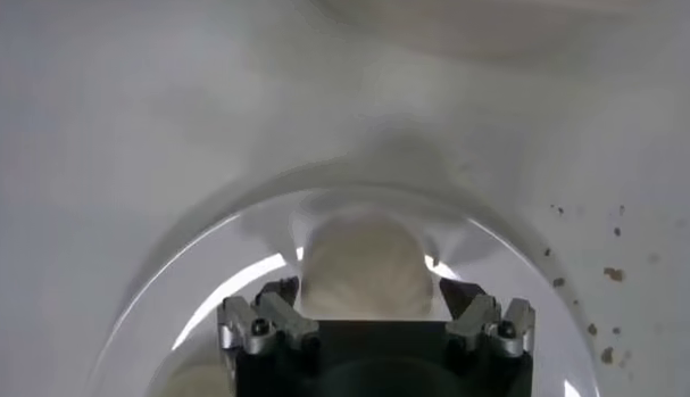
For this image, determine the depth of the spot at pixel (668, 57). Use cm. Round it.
27 centimeters
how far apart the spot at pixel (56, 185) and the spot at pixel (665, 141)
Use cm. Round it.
42 centimeters
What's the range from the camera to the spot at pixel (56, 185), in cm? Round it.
25 centimeters
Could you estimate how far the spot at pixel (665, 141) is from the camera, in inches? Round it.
10 inches
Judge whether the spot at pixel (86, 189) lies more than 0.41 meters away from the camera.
nope
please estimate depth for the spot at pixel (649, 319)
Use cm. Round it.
25 centimeters
